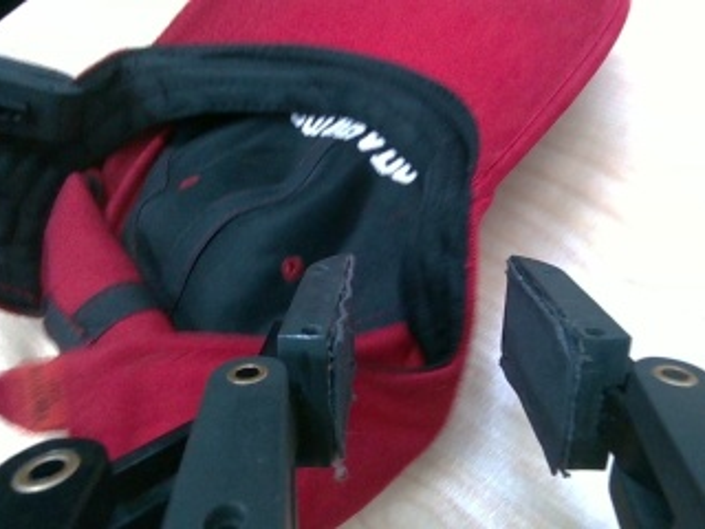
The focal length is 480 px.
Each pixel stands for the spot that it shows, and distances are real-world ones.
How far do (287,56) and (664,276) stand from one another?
160 millimetres

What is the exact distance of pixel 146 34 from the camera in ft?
0.98

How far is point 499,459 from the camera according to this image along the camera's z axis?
0.13 meters

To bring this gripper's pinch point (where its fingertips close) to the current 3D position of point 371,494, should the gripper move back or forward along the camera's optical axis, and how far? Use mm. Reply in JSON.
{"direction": "forward", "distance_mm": 18}

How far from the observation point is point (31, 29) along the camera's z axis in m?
0.35

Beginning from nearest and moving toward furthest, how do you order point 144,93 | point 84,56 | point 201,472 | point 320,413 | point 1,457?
point 201,472 → point 320,413 → point 1,457 → point 144,93 → point 84,56

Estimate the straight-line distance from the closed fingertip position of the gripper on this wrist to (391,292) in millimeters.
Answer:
38

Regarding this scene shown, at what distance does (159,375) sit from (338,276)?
0.182ft

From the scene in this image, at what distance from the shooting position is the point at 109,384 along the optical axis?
12.3cm

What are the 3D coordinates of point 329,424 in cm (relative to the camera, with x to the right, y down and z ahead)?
(-0.3, 2.5, 7.5)

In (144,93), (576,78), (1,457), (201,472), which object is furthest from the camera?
(144,93)

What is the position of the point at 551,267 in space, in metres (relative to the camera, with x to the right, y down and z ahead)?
(0.039, 0.001, 0.091)

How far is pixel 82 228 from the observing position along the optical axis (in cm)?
18.7

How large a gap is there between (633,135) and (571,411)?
0.436 ft

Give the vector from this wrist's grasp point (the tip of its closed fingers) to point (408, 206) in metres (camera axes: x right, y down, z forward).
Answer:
(0.002, -0.026, 0.051)

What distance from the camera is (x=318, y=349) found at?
72 millimetres

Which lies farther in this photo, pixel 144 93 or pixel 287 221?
pixel 144 93

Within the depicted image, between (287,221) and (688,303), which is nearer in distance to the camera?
(688,303)

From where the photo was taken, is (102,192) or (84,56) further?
(84,56)

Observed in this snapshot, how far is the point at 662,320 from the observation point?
0.13 m

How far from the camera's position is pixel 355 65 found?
18.3 cm

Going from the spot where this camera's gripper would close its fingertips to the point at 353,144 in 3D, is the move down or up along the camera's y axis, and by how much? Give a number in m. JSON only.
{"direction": "up", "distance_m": 0.052}

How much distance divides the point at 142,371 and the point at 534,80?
14.8cm

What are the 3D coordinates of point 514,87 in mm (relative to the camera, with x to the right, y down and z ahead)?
(55, -60, 159)

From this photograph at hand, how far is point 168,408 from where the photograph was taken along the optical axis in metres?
0.11

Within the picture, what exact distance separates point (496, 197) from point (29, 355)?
192 millimetres
